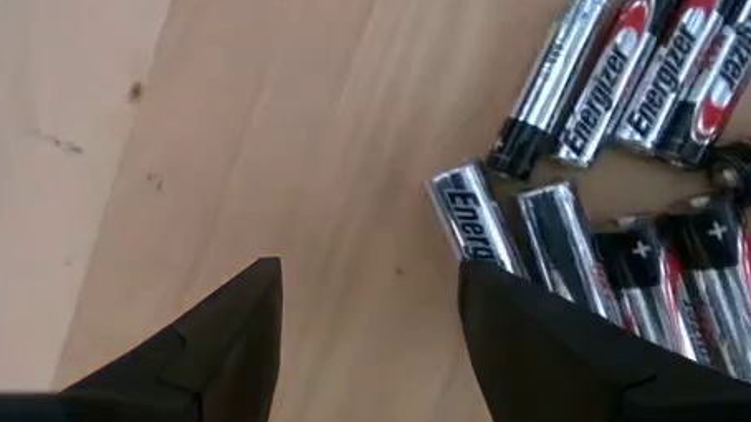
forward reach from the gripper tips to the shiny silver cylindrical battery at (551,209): 0.007 m
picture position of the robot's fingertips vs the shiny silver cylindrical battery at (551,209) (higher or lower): lower
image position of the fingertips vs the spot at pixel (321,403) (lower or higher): higher
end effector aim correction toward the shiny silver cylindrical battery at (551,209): right by 0.036 m, then up by 0.014 m
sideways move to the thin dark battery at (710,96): right by 0.068 m
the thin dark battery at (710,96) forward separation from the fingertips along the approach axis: 0.013 m
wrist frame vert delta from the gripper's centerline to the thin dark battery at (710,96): up by 0.037 m
